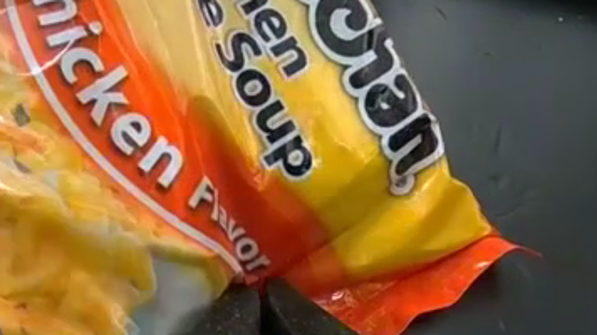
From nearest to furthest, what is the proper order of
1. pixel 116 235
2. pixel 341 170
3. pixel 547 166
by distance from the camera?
pixel 116 235
pixel 341 170
pixel 547 166

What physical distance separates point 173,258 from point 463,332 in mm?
63

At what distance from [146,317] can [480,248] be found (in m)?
0.071

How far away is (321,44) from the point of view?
4.06 inches

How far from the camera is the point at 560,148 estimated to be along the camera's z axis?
148 mm

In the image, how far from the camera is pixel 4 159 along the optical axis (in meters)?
0.075

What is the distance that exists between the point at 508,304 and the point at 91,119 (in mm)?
92

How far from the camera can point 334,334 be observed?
0.079 m

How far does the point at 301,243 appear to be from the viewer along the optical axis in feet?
0.331

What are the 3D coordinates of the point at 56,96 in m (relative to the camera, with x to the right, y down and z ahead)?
(-0.038, -0.011, 0.082)

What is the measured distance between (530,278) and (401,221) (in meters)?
0.037

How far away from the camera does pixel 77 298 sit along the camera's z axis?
0.077m

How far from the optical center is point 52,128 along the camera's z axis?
0.081 meters

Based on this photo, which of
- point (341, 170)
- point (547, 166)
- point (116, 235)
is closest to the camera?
point (116, 235)

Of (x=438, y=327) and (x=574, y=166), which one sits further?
(x=574, y=166)

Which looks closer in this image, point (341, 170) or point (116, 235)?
point (116, 235)

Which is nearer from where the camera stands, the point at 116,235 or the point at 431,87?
the point at 116,235

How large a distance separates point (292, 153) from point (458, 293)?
0.046m

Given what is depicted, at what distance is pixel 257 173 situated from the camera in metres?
0.096

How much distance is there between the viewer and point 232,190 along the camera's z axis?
9.6 centimetres

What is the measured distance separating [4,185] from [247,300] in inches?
1.71

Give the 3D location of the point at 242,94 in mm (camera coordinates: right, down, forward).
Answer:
(-10, -13, 97)

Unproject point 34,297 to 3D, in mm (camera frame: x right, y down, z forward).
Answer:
(-39, 19, 75)
